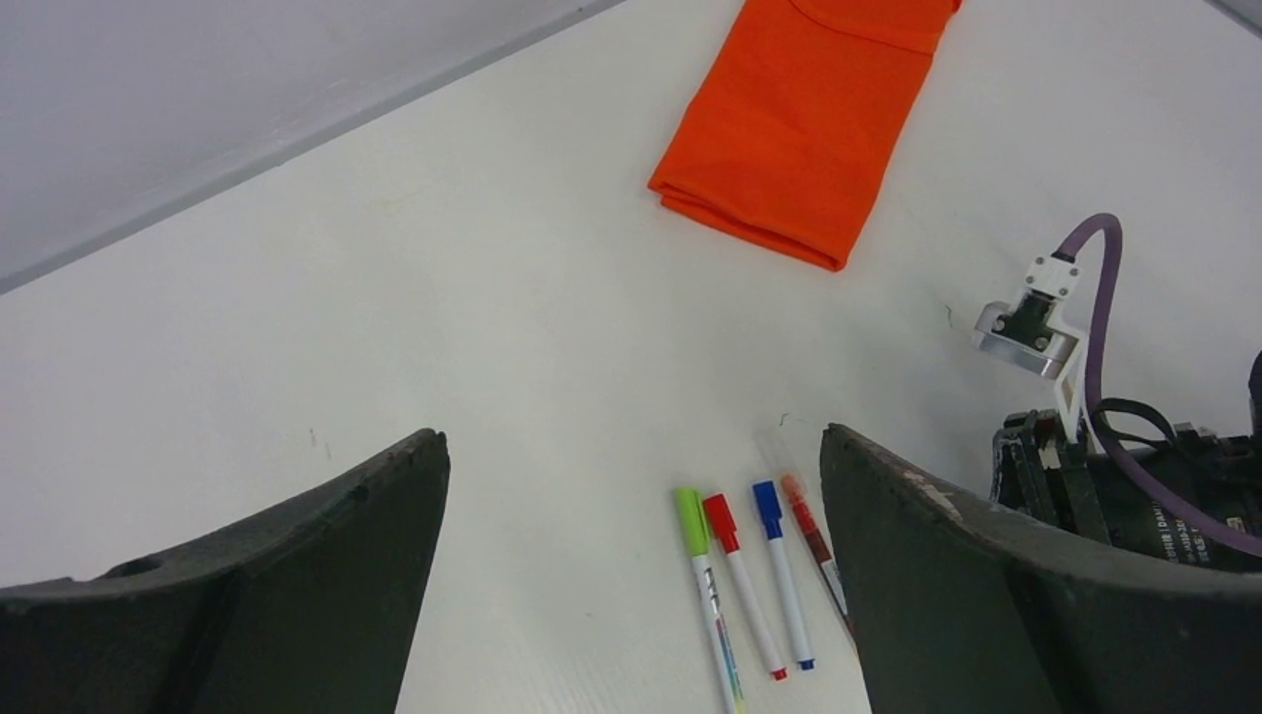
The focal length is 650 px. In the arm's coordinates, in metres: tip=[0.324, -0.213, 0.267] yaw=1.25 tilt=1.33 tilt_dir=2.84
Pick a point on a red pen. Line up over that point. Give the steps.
Red pen: pixel (741, 580)
Going straight down, the gripper lands at: (671, 575)
Offset right in the image ~ 0.040 m
Offset up in the image ~ -0.005 m
Image right, in the arm's axes = (cos(yaw), sin(yaw)) = (cos(1.25), sin(1.25)) = (0.315, 0.949)
Image up, in the arm's axes = (-sin(yaw), cos(yaw)) = (-0.949, 0.315)
Move = offset right * image right + offset up * image up = 0.040 * (0.315, 0.949) + (-0.005) * (-0.949, 0.315) = (0.017, 0.036) m
New position = tip + move = (0.324, -0.213) + (0.017, 0.036) = (0.341, -0.177) m
Length of the move = sqrt(0.017**2 + 0.036**2) = 0.040 m
Lined up before the move (within 0.02 m)? 0.040 >= 0.02, so no
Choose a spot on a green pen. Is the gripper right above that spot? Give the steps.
Green pen: pixel (701, 580)
Going straight down, the gripper lands at: (671, 575)
Offset right in the image ~ 0.017 m
Offset up in the image ~ -0.004 m
Image right, in the arm's axes = (cos(yaw), sin(yaw)) = (cos(1.25), sin(1.25)) = (0.315, 0.949)
Image up, in the arm's axes = (-sin(yaw), cos(yaw)) = (-0.949, 0.315)
Move = offset right * image right + offset up * image up = 0.017 * (0.315, 0.949) + (-0.004) * (-0.949, 0.315) = (0.009, 0.015) m
New position = tip + move = (0.324, -0.213) + (0.009, 0.015) = (0.333, -0.198) m
Length of the move = sqrt(0.009**2 + 0.015**2) = 0.017 m
Lined up (within 0.02 m)? 0.017 < 0.02, so yes
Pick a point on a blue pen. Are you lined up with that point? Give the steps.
Blue pen: pixel (782, 580)
Going straight down, the gripper lands at: (671, 575)
Offset right in the image ~ 0.063 m
Offset up in the image ~ -0.004 m
Image right, in the arm's axes = (cos(yaw), sin(yaw)) = (cos(1.25), sin(1.25)) = (0.315, 0.949)
Image up, in the arm's axes = (-sin(yaw), cos(yaw)) = (-0.949, 0.315)
Move = offset right * image right + offset up * image up = 0.063 * (0.315, 0.949) + (-0.004) * (-0.949, 0.315) = (0.024, 0.059) m
New position = tip + move = (0.324, -0.213) + (0.024, 0.059) = (0.348, -0.154) m
Length of the move = sqrt(0.024**2 + 0.059**2) = 0.064 m
Lined up (within 0.02 m)? 0.064 >= 0.02, so no
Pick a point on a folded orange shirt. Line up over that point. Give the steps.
Folded orange shirt: pixel (804, 118)
Going straight down, the gripper lands at: (671, 575)
Offset right in the image ~ 0.108 m
Offset up in the image ~ 0.322 m
Image right, in the arm's axes = (cos(yaw), sin(yaw)) = (cos(1.25), sin(1.25)) = (0.315, 0.949)
Image up, in the arm's axes = (-sin(yaw), cos(yaw)) = (-0.949, 0.315)
Move = offset right * image right + offset up * image up = 0.108 * (0.315, 0.949) + 0.322 * (-0.949, 0.315) = (-0.272, 0.204) m
New position = tip + move = (0.324, -0.213) + (-0.272, 0.204) = (0.052, -0.009) m
Length of the move = sqrt((-0.272)**2 + 0.204**2) = 0.340 m
Lined up before the move (within 0.02 m)? 0.340 >= 0.02, so no
